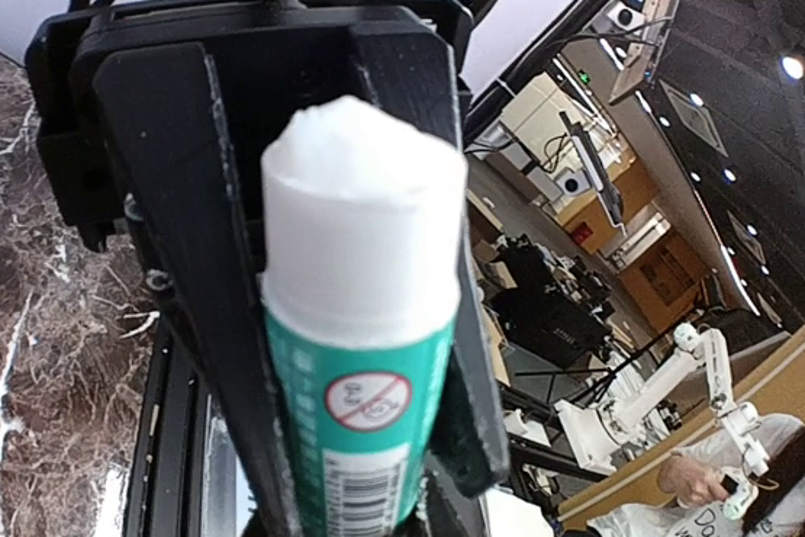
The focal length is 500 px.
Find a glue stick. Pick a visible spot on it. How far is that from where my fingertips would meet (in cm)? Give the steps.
Where the fingertips would meet: pixel (353, 494), depth ≈ 9.2 cm
Glue stick: pixel (361, 187), depth ≈ 4.5 cm
Forward = object depth − fingertip depth = 4.5 − 9.2 = -4.7 cm
Right of the fingertips ≈ -0.1 cm
Down from the fingertips ≈ -5.8 cm
Straight-line distance = √(forward² + right² + down²) = √((-4.7)² + (-0.1)² + (-5.8)²) = 7.5 cm
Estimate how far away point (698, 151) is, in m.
4.612
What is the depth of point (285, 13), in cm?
9.4
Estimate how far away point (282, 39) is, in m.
0.087
